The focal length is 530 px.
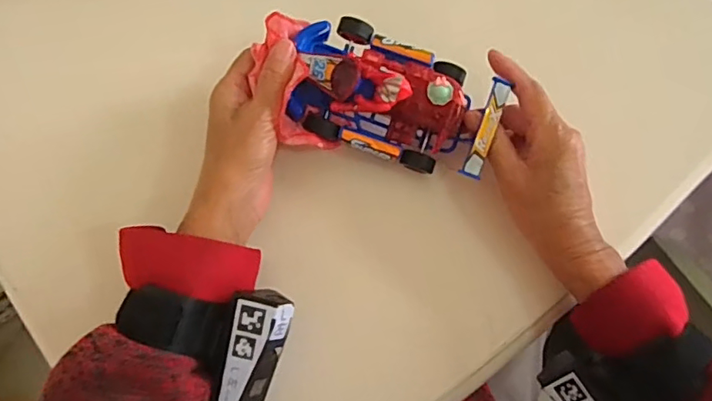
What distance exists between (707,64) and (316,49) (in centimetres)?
34.0

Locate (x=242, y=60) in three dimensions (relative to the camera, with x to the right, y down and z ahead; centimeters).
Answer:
(-7.7, -9.5, 35.7)

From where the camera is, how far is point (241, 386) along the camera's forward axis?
301 mm

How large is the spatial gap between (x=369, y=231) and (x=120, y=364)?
0.17 meters

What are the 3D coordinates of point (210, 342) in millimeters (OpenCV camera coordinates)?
(-87, 85, 316)

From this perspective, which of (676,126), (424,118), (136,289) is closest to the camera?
(136,289)

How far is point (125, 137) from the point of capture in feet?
1.33

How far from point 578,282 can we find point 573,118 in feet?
0.95

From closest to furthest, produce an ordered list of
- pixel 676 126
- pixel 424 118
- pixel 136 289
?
pixel 136 289, pixel 424 118, pixel 676 126

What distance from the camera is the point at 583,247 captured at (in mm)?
323

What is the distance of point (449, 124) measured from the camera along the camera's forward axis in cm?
34.5

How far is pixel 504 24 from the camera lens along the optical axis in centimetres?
56.6

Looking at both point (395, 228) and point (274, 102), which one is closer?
point (274, 102)

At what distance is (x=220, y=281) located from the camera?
1.042 feet

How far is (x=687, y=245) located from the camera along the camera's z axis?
0.72 meters

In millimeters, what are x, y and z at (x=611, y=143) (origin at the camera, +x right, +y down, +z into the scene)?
(265, -59, 540)

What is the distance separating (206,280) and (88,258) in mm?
123

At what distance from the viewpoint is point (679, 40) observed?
1.499 feet

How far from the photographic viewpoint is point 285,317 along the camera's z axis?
11.99 inches

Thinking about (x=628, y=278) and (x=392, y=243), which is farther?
(x=392, y=243)

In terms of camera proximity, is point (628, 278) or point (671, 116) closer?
point (628, 278)

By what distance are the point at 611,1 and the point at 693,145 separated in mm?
154

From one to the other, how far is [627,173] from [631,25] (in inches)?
5.76
